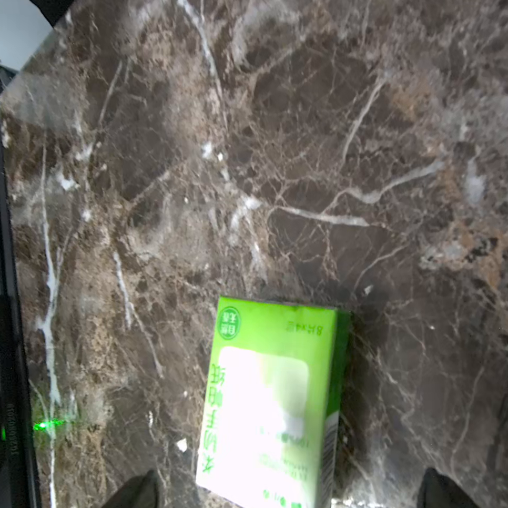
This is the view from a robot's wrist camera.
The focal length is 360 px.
Sighting down the gripper, is the pack within 0.7 in of that line? -> Yes.
how far is the pack in front of gripper along the direction its pointing -> 1.3 in.
